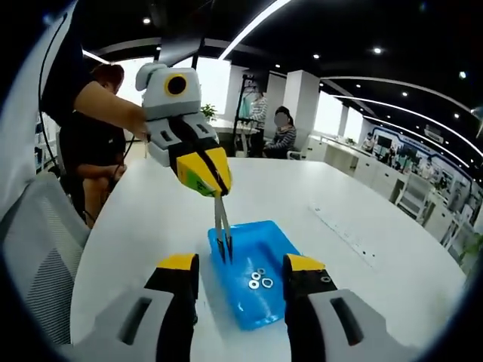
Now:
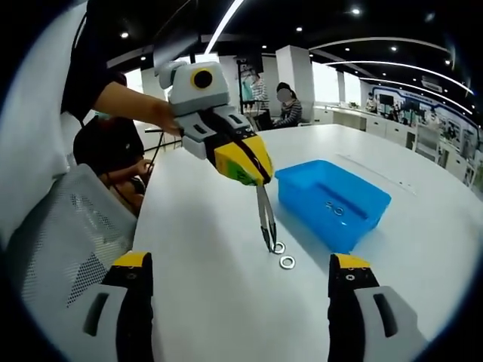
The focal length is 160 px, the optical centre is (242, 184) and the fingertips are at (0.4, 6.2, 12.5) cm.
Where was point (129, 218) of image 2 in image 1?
[83, 227]
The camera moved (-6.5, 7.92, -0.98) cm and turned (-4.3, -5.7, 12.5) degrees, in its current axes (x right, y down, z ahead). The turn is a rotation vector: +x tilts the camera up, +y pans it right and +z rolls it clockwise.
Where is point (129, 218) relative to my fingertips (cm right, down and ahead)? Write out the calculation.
In image 1: (83, 227)
Lens distortion: too large to triangulate
Depth ≈ 24.6 cm
Right of the camera ≈ -21.8 cm
Down from the camera ≈ 6.6 cm
Offset = (right, down, depth) − fingertips = (-21.8, 6.6, 24.6) − (0.4, 6.2, 12.5) = (-22.2, 0.4, 12.1) cm
If I closed now, would that point be between the fingertips? no
